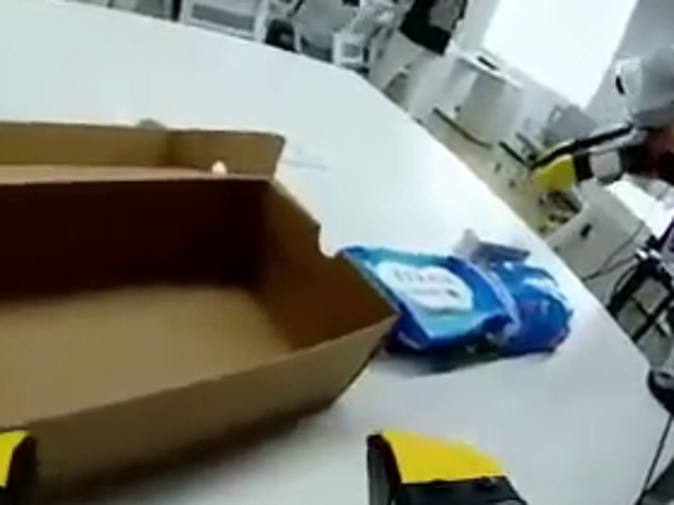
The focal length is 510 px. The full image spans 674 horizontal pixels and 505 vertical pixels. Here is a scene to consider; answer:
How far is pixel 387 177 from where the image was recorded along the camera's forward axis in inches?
30.63

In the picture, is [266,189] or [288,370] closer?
[288,370]

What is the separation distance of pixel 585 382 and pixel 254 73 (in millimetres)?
780

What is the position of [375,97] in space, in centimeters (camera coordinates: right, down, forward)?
(10.4, -36.9, 119.9)

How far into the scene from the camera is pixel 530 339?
537mm

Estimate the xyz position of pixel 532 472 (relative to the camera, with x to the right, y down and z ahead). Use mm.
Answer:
(181, 190, 396)

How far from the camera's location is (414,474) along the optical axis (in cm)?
9.8

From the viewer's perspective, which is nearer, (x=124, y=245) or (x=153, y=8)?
(x=124, y=245)

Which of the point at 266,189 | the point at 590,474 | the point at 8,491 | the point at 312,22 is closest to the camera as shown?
the point at 8,491

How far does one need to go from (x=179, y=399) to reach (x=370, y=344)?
140 mm

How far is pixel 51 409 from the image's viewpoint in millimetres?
243

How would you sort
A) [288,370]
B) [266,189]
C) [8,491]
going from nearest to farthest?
[8,491], [288,370], [266,189]

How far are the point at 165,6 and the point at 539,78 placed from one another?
3.970 meters

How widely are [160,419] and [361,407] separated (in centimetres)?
19.0

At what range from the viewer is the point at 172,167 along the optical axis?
0.490 meters

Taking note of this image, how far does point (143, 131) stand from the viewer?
0.459 meters

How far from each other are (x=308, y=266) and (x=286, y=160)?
315 millimetres

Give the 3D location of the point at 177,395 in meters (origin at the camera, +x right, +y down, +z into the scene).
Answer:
(-0.066, 0.063, 0.207)

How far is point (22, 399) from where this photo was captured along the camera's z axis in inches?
9.34

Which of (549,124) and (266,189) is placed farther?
(549,124)

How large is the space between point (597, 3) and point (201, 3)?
4206 millimetres

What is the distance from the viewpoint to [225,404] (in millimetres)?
246

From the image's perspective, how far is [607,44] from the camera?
4.367 m
